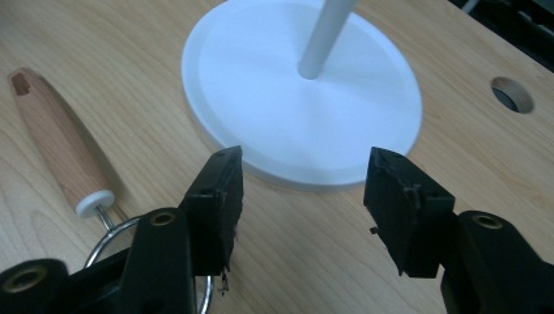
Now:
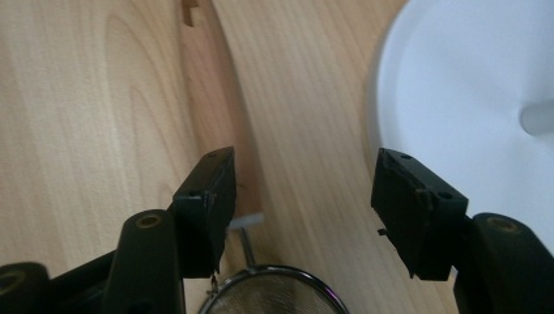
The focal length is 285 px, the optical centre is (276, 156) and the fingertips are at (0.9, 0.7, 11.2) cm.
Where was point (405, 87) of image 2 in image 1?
[207, 81]
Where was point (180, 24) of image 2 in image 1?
[15, 96]
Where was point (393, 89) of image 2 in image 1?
[198, 86]
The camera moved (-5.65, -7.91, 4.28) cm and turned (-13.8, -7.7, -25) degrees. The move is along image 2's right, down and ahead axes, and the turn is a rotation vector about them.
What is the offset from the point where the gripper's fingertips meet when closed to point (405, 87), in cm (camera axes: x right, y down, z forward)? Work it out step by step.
In image 1: (207, 81)
Lens distortion: small
Corrected for the turn = (207, 81) rotated by (13.8, 7.7, 25) degrees = (297, -12)
Parallax in x = 297 - 405 = -108 px
Pixels from centre = 297 - 276 = 21 px
Depth = (focal length * move right - pixels from centre * move ahead) / parallax = (285 * (-5.65) - 21 * 4.28) / (-108) = (-1610.25 - 89.88) / (-108) = -1700.13 / (-108) = 15.7 cm
Right of the camera = (x - centre x) * depth / focal length = (405 - 276) * 15.7 / 285 = 7.1 cm
Down from the camera = (y - centre y) * depth / focal length = (87 - 156) * 15.7 / 285 = -3.8 cm
From the fingertips = (right, down, depth) - fingertips = (7.1, -3.8, 15.7) - (0.9, 0.7, 11.2) = (6.2, -4.5, 4.5) cm
Between the fingers? no
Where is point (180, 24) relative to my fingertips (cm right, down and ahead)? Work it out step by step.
In image 1: (15, 96)
Lens distortion: small
Corrected for the turn = (15, 96) rotated by (13.8, 7.7, 25) degrees = (114, -72)
Parallax in y = -72 - 24 = -96 px
Pixels from centre = -72 - 156 = -228 px
Depth = (focal length * move down - pixels from centre * move ahead) / parallax = (285 * (-7.91) - (-228) * 4.28) / (-96) = (-2254.35 - (-975.84)) / (-96) = -1278.51 / (-96) = 13.3 cm
Right of the camera = (x - centre x) * depth / focal length = (180 - 276) * 13.3 / 285 = -4.5 cm
Down from the camera = (y - centre y) * depth / focal length = (24 - 156) * 13.3 / 285 = -6.2 cm
From the fingertips = (right, down, depth) - fingertips = (-4.5, -6.2, 13.3) - (0.9, 0.7, 11.2) = (-5.4, -6.9, 2.1) cm
Between the fingers? no
